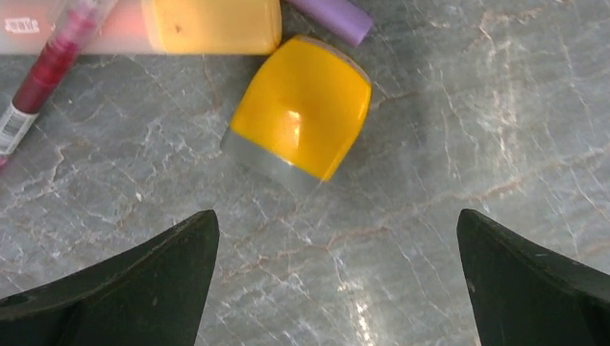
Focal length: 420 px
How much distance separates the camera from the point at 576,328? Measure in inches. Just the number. 2.8
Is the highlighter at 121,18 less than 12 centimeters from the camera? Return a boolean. False
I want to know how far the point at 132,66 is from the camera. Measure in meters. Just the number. 0.173
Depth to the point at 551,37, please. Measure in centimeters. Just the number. 14.5
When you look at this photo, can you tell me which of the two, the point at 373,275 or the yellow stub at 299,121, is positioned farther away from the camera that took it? point at 373,275
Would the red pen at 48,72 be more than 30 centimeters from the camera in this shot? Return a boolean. False
